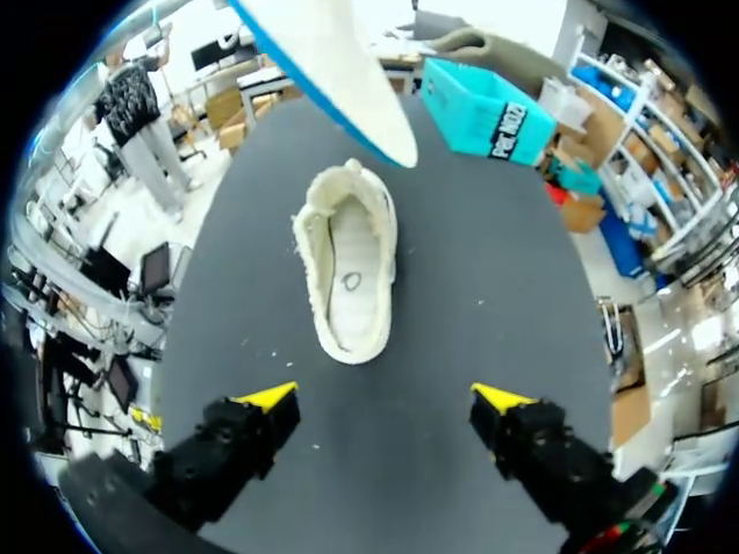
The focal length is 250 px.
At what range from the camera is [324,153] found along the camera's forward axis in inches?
16.99

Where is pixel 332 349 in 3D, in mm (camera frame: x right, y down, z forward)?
(-36, 70, 229)

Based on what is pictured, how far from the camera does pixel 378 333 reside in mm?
237

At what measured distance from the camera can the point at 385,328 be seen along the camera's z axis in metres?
0.241

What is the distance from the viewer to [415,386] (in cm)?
24.0

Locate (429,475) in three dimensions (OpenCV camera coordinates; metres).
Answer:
(0.061, 0.212, 0.191)

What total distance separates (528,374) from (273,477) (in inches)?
13.03

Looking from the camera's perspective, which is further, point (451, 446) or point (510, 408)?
point (451, 446)

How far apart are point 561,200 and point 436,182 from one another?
137.0cm

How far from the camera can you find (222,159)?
1767mm

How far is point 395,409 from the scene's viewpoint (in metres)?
0.229

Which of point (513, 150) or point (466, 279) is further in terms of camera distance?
point (513, 150)

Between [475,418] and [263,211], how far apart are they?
388mm

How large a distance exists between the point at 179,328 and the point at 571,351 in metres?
0.568

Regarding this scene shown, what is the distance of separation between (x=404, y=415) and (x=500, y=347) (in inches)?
5.54

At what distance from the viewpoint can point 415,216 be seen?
13.75 inches

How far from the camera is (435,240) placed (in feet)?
1.079

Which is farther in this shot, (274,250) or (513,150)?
(513,150)

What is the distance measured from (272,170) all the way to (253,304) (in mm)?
277

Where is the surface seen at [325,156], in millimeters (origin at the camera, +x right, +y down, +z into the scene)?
(-87, -235, 427)

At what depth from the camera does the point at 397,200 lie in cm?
36.6

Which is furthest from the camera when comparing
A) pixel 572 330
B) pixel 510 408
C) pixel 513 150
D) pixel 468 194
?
pixel 513 150

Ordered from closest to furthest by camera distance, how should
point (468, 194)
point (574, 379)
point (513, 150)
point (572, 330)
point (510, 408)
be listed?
point (510, 408) < point (574, 379) < point (572, 330) < point (468, 194) < point (513, 150)
